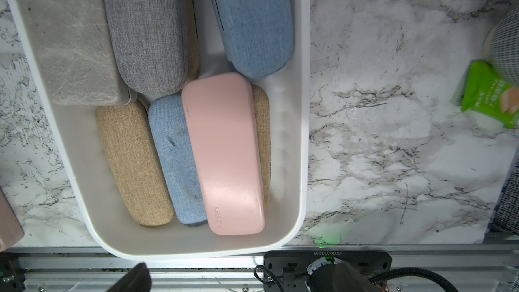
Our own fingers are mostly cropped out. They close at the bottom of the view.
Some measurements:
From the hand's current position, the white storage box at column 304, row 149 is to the right.
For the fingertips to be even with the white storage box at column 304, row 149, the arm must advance 122 mm.
